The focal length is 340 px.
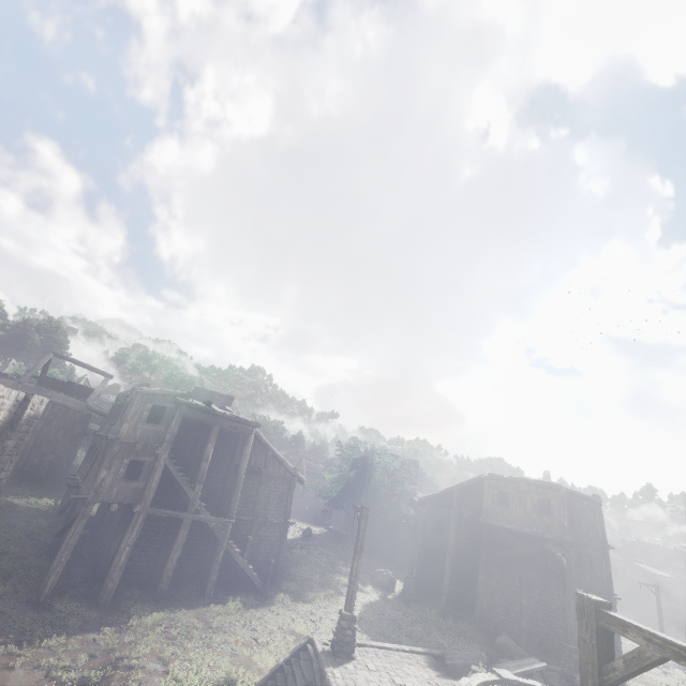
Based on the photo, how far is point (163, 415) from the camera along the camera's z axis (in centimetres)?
1842

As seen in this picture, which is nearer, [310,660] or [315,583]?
[310,660]

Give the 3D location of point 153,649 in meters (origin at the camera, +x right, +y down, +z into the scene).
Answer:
(-7.05, 11.40, 12.78)

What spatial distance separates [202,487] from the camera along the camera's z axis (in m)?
18.8

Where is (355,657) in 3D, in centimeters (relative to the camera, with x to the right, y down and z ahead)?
(43, 1097, 1196)

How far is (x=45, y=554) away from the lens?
1778 centimetres

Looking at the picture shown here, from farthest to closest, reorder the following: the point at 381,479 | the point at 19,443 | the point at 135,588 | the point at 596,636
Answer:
1. the point at 381,479
2. the point at 135,588
3. the point at 19,443
4. the point at 596,636

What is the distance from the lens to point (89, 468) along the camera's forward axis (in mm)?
18625

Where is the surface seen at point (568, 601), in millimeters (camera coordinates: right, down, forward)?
(9831, 11279, 14945)

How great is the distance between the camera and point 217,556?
61.0 feet

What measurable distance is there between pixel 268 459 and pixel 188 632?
33.8 ft

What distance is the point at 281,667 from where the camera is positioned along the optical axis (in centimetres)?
1220

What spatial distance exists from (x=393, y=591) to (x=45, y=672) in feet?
69.7

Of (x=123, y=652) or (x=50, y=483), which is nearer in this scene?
(x=123, y=652)

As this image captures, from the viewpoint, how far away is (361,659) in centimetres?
1205

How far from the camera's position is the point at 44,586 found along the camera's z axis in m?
14.3

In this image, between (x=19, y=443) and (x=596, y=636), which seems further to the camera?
(x=19, y=443)

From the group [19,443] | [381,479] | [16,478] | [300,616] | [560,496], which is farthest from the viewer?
[381,479]

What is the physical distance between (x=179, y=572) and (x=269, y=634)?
6779mm

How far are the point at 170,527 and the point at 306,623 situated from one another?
8.89 metres

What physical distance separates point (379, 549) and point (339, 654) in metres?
28.9

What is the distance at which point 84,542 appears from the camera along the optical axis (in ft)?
64.5

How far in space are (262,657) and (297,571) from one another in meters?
10.4
